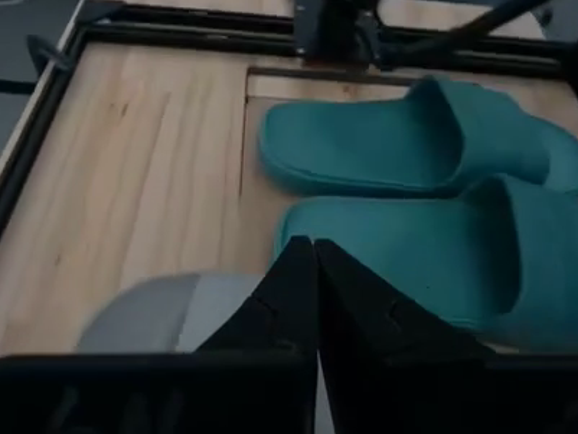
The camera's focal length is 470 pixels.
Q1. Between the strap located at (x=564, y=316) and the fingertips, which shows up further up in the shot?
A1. In the shot, the fingertips appear further up.

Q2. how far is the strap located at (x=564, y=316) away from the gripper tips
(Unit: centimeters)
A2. Distance is 23.0 cm.

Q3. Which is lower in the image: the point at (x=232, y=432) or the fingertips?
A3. The point at (x=232, y=432) is lower in the image.

